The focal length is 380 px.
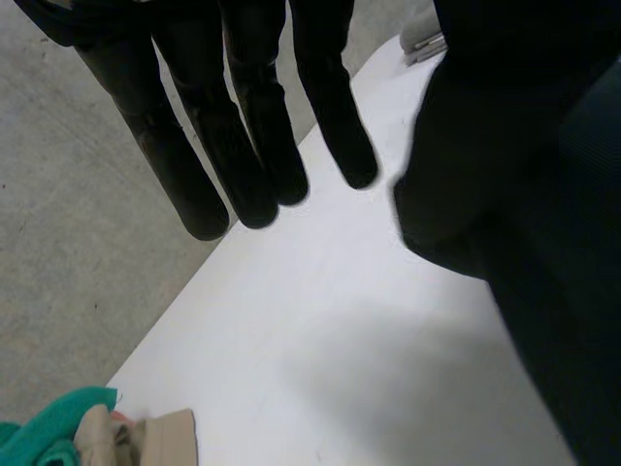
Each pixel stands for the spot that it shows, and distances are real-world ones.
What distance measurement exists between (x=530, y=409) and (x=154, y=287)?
2.101ft

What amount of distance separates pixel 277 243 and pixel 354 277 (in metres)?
0.201

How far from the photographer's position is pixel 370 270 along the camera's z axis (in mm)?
355

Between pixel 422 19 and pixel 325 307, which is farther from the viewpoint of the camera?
pixel 422 19

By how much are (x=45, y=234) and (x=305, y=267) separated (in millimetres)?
448

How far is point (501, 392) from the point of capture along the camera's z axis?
205 mm

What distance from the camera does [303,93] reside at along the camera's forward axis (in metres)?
0.842

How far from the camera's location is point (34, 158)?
0.590 m

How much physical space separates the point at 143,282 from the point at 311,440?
517mm

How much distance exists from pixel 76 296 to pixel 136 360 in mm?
146

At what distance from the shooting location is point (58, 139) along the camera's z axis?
606 mm

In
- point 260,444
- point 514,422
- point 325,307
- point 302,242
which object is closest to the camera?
point 514,422

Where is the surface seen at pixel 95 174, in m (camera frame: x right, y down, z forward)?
(-0.363, -0.104, 0.636)

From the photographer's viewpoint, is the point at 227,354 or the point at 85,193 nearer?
the point at 227,354

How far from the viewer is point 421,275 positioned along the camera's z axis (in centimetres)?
30.6

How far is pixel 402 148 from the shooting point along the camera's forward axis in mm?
477

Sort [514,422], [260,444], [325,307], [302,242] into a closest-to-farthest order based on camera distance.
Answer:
[514,422], [260,444], [325,307], [302,242]

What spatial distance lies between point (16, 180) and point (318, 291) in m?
0.517

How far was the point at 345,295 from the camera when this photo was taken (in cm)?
35.6

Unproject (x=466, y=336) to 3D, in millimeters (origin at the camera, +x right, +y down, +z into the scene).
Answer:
(99, 64, 243)

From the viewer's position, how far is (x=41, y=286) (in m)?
0.601

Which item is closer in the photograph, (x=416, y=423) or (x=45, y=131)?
(x=416, y=423)

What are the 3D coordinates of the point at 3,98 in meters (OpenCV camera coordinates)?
(-0.462, -0.207, 0.567)
